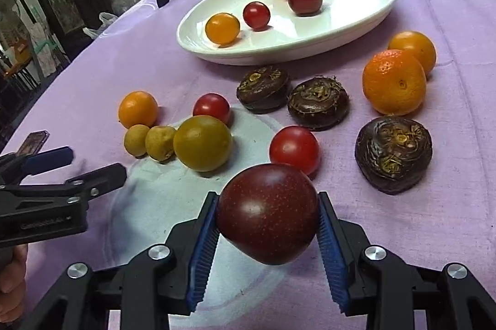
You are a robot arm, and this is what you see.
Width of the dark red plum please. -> 3.9 cm.
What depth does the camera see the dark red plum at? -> 9.5 cm.
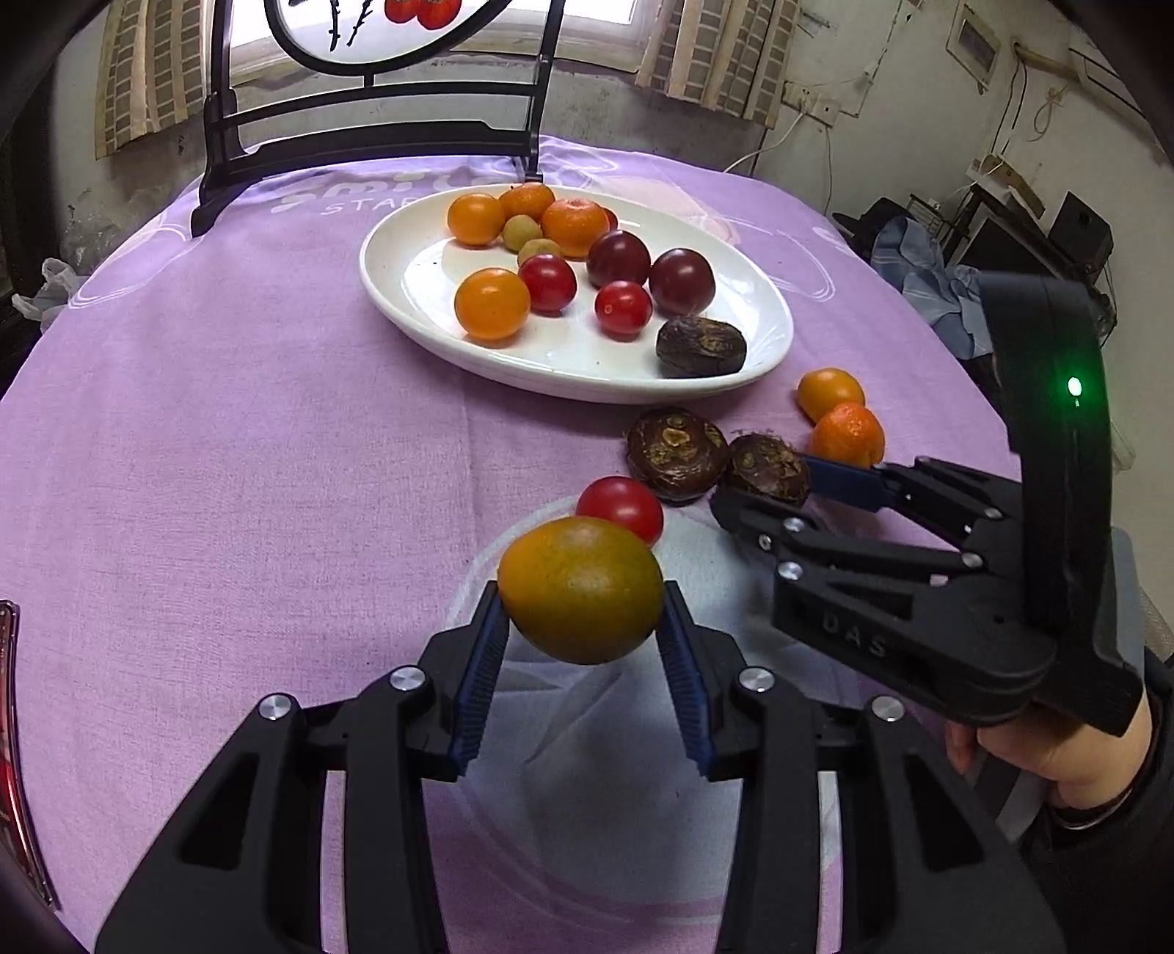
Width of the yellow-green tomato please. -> 3.7 cm.
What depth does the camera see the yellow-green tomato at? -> 9.8 cm.
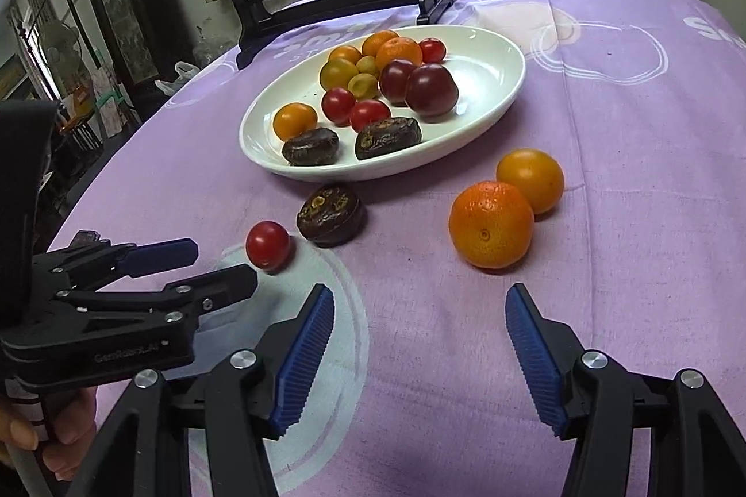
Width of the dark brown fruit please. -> 4.2 cm.
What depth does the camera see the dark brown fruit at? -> 20.4 cm.
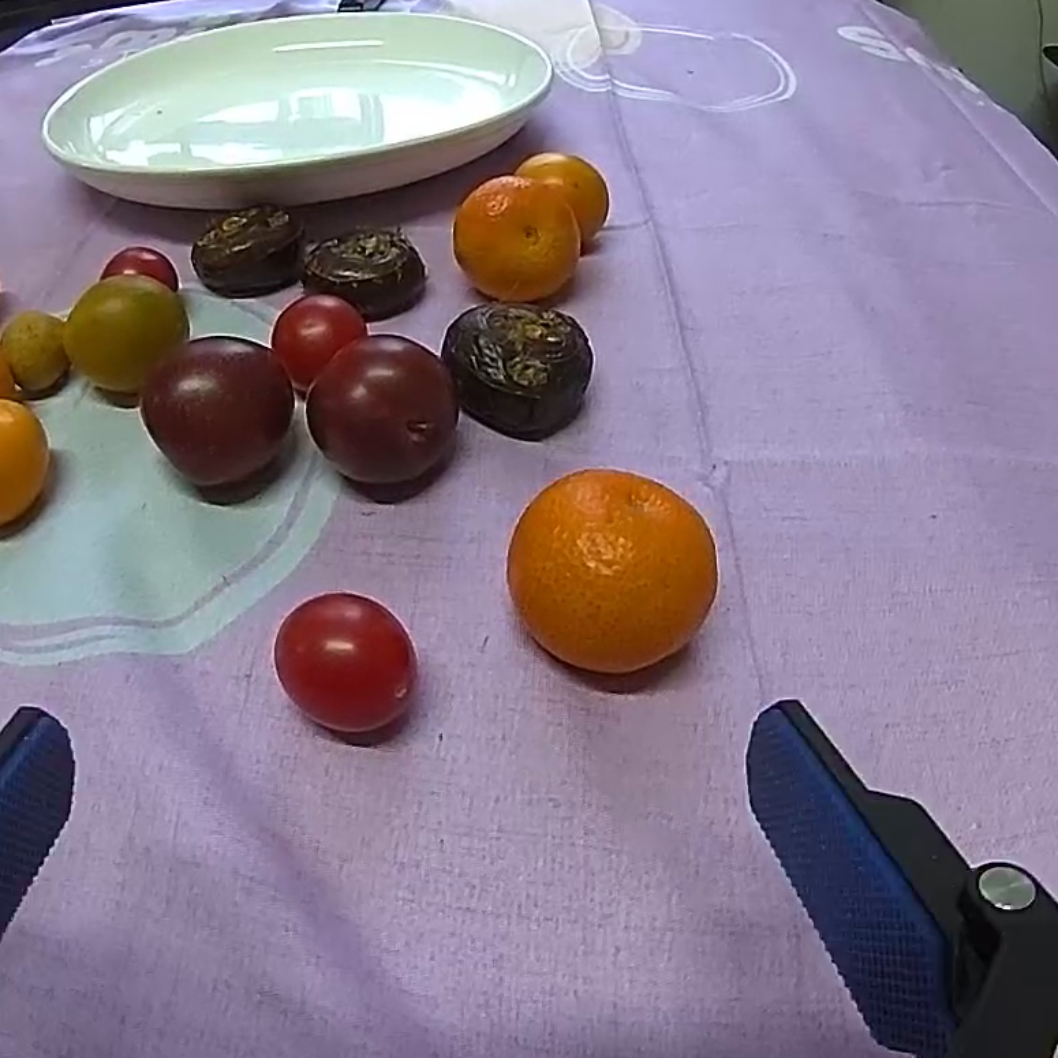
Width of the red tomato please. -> 3.2 cm.
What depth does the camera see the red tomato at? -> 16.5 cm.
